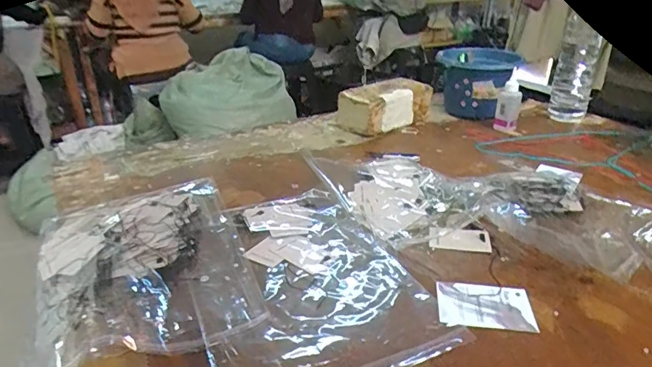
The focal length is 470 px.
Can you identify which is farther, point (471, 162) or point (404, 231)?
point (471, 162)

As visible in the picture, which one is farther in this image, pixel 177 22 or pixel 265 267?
pixel 177 22

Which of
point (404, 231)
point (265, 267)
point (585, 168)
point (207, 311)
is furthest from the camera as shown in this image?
point (585, 168)

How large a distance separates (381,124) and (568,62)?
41.6 cm

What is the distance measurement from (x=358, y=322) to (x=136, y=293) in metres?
0.25

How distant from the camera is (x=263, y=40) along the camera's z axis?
7.973ft

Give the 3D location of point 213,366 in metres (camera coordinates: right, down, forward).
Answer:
(-0.107, 0.173, 0.442)

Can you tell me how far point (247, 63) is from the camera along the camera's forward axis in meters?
2.06

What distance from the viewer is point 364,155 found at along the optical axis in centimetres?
91.0

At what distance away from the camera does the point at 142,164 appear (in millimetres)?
837

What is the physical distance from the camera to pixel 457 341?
475 millimetres

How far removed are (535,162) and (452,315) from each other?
0.46m

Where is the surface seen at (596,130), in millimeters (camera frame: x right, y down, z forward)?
(563, -110, 970)

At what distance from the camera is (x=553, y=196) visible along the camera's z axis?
697 millimetres

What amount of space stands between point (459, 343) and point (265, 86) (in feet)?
5.95

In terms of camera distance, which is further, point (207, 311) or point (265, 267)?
point (265, 267)

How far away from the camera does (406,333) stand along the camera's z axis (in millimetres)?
483

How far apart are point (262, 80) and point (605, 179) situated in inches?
63.29

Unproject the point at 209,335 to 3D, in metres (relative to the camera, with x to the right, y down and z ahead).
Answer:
(-0.117, 0.153, 0.471)

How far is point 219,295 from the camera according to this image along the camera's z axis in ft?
1.72

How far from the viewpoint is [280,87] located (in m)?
2.16

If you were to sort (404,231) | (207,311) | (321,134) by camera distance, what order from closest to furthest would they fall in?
1. (207,311)
2. (404,231)
3. (321,134)

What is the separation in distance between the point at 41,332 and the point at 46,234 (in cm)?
18.6
